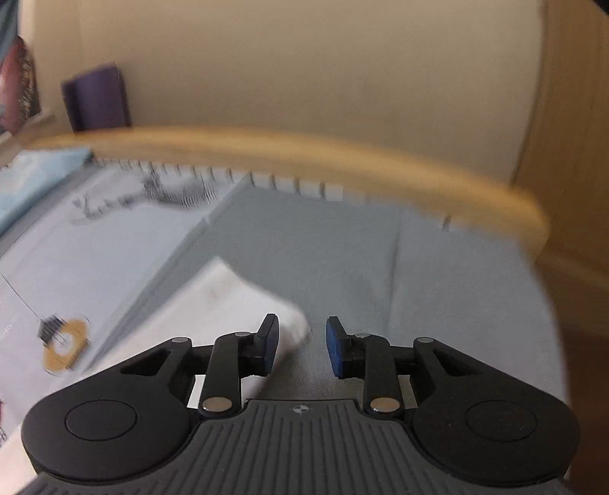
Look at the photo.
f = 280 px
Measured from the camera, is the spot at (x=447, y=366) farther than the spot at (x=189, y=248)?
No.
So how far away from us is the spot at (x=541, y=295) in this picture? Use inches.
8.3 in.
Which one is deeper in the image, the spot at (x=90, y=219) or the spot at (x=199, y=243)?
The spot at (x=90, y=219).
